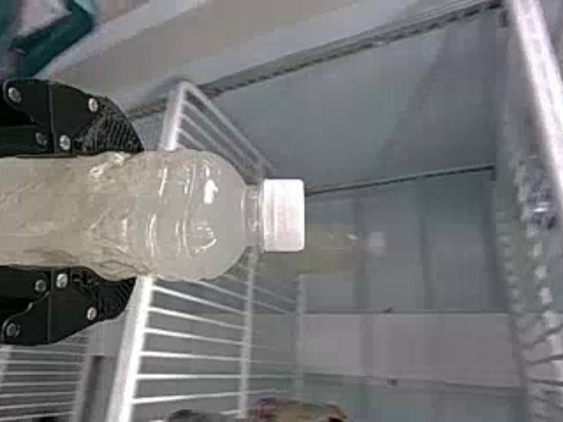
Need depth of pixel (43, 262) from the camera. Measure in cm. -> 13.8 cm
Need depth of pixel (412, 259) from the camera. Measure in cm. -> 56.6 cm
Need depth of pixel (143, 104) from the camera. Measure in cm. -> 42.2 cm
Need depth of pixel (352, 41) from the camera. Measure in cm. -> 33.4 cm
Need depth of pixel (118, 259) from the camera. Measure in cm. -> 14.1 cm
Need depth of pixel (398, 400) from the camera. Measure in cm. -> 50.5 cm
